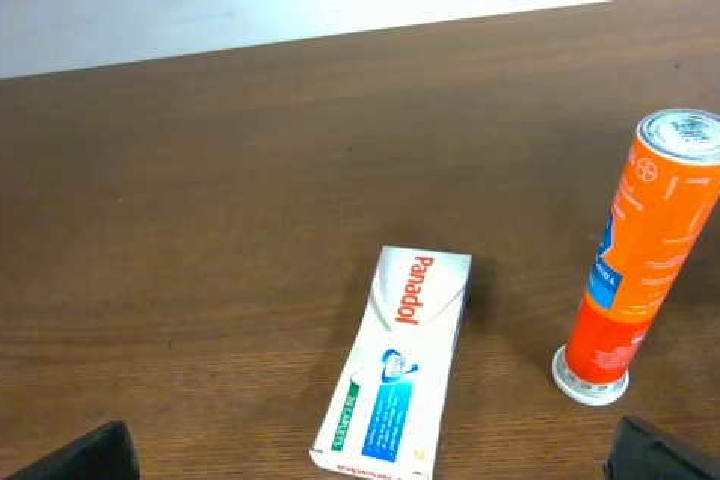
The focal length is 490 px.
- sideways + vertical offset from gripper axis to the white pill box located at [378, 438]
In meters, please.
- It's 0.001 m right and 0.079 m down in the gripper's frame.
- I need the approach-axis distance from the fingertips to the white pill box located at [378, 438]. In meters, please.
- 0.081 m more.
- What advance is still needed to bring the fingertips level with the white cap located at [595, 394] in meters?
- Around 0.109 m to go.
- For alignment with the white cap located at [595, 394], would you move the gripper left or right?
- Going by the photo, right.
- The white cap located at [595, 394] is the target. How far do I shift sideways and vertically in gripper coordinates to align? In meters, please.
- The alignment correction needed for the white cap located at [595, 394] in the end effector's frame is 0.102 m right and 0.078 m down.
